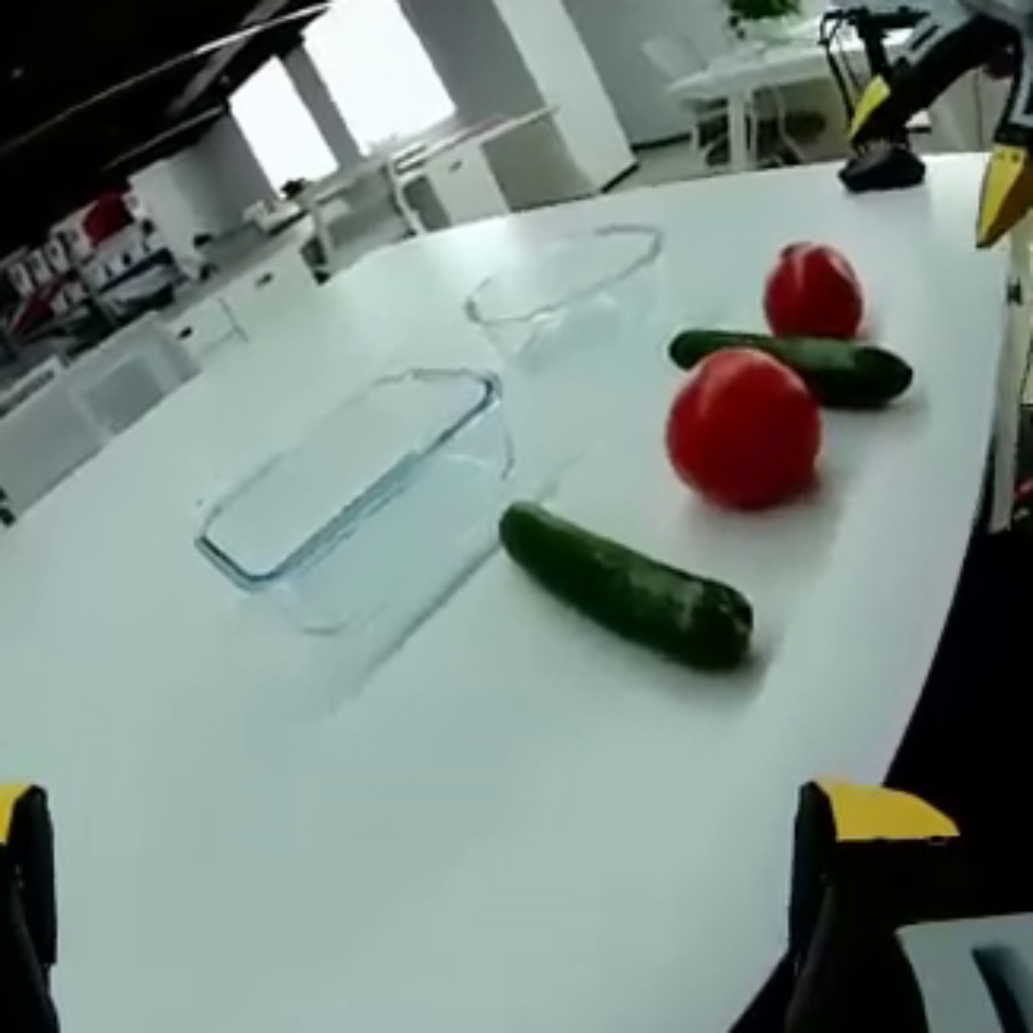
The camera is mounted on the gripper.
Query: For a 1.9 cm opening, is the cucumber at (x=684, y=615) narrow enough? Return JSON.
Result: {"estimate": false}
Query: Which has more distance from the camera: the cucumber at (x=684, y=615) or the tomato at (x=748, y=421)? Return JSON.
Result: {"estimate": "tomato"}
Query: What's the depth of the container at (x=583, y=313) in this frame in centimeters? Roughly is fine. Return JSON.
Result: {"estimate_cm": 45}
